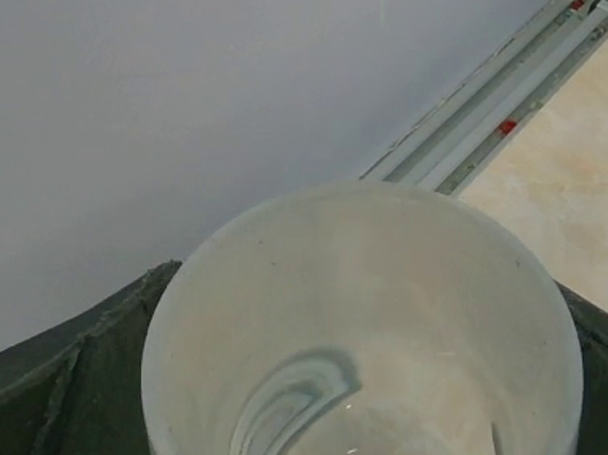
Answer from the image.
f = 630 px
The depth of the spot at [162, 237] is 267mm.
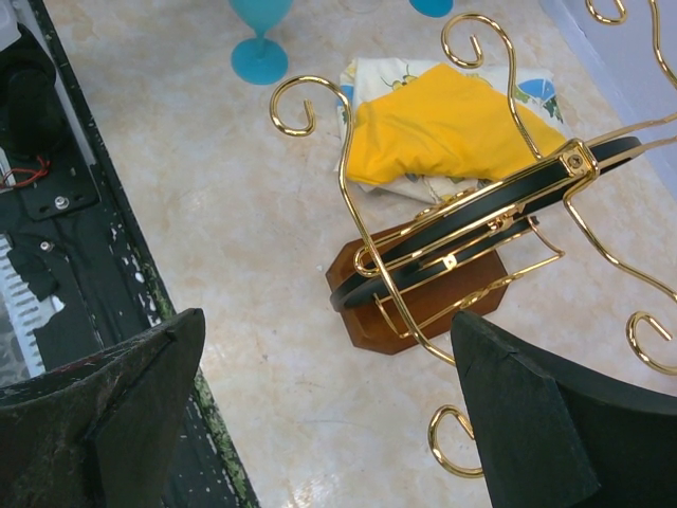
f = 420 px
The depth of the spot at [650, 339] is 540mm.
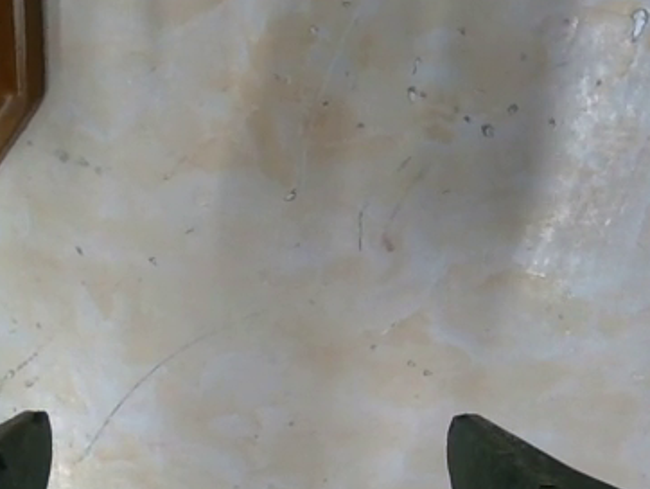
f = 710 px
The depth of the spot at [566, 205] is 190mm.
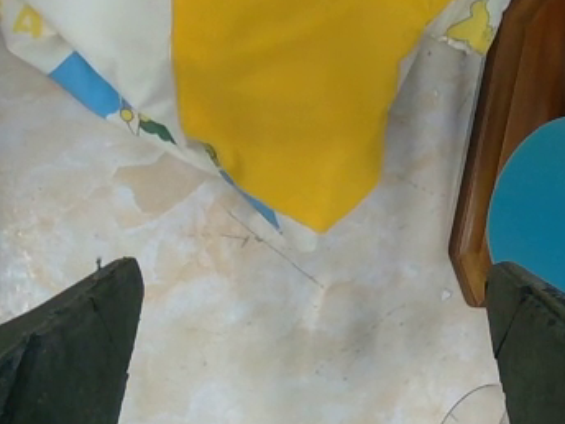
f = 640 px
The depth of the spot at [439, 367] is 419mm.
